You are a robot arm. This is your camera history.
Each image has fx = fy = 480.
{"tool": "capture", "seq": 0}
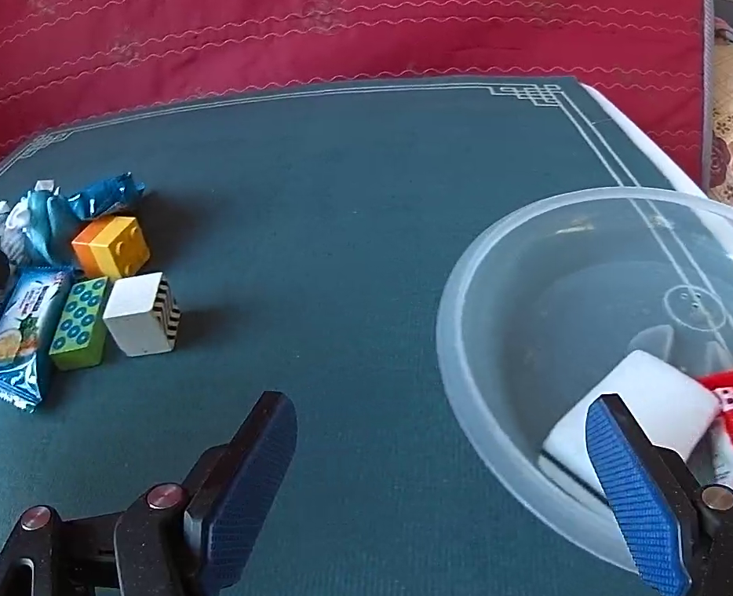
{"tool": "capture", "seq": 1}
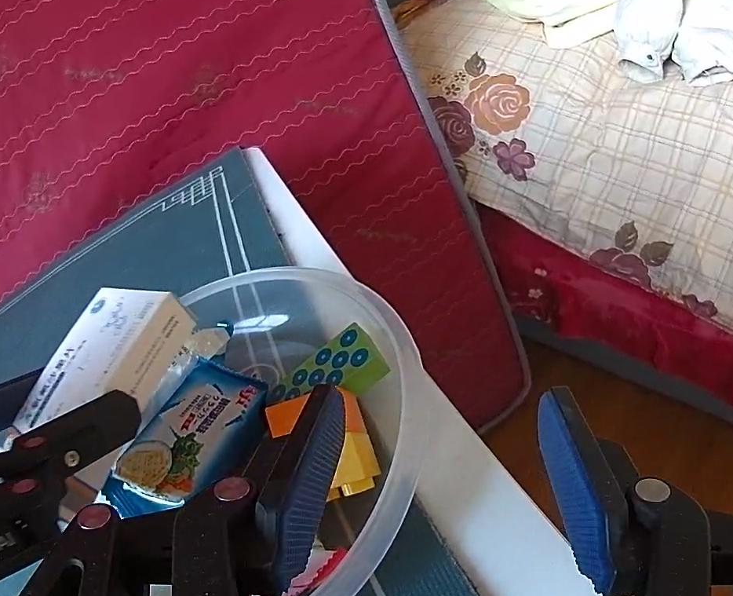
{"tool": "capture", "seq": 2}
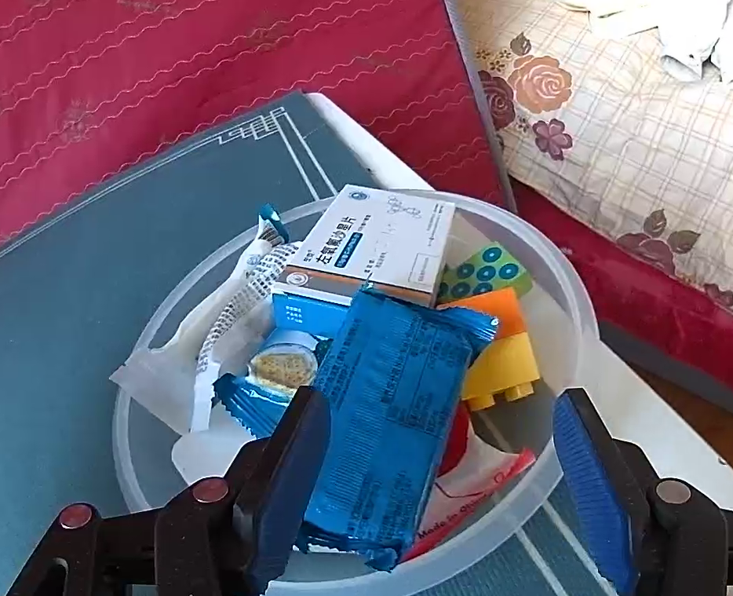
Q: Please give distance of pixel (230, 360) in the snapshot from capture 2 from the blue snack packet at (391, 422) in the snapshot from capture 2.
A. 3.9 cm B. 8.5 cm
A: B.
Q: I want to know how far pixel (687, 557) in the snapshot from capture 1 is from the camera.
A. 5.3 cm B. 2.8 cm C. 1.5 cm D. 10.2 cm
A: A.
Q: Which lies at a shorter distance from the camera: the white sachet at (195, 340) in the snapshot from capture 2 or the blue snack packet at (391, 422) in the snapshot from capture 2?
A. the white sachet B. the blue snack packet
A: B.
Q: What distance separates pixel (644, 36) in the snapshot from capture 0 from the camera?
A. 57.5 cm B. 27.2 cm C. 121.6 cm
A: A.
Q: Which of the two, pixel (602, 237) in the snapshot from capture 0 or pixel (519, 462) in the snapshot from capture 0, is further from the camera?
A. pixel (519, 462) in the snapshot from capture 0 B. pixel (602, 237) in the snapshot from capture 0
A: B.
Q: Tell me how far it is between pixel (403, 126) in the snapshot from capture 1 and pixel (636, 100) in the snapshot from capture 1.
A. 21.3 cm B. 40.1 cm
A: B.
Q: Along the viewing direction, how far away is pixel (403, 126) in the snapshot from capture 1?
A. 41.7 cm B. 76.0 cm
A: B.
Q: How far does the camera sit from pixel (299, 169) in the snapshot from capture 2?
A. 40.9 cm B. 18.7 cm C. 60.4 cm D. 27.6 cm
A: A.
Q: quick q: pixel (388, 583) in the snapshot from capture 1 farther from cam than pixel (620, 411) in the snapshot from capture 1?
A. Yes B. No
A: B.
